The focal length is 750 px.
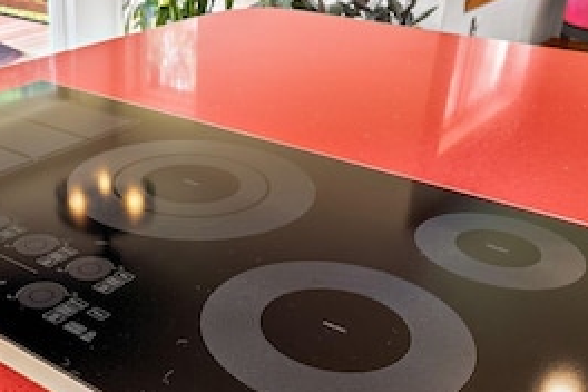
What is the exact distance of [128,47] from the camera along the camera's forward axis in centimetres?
151

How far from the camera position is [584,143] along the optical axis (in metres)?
1.15

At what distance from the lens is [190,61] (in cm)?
144

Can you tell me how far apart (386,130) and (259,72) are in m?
0.34

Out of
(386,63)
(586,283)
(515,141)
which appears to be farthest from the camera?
(386,63)

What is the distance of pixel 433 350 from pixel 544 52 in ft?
3.63

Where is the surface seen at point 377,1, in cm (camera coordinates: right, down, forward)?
(35, -86, 351)

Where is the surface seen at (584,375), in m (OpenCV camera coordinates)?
(0.22, 0.14, 0.63)

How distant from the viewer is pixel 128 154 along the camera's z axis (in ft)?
3.23

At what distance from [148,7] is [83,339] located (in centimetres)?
301

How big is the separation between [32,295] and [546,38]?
17.7 feet

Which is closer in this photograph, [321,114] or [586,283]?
[586,283]

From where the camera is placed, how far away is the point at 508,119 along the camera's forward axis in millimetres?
1224

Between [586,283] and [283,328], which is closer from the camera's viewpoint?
[283,328]

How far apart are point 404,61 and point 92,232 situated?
891mm

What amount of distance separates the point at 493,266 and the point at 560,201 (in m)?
0.22

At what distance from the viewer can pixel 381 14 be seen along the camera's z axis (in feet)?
10.8

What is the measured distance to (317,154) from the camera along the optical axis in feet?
3.40

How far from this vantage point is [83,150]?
98 centimetres

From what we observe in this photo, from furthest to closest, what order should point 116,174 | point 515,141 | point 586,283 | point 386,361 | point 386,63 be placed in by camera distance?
point 386,63 → point 515,141 → point 116,174 → point 586,283 → point 386,361

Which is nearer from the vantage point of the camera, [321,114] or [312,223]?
[312,223]

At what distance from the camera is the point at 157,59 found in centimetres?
145

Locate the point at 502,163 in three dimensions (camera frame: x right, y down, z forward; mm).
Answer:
(266, -40, 1058)
